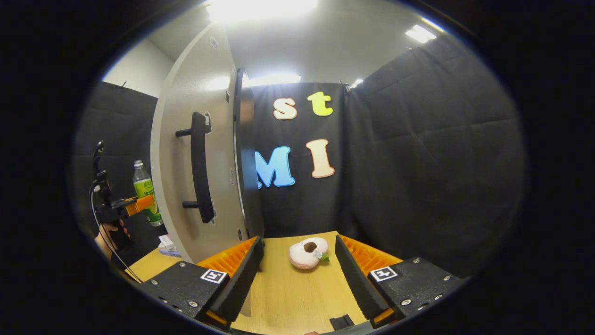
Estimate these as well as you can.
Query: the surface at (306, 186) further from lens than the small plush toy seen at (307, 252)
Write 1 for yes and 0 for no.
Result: 1
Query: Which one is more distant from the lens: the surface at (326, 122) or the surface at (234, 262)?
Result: I'd go with the surface at (326, 122).
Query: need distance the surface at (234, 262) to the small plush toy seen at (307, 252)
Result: Best guess: 58.8 centimeters.
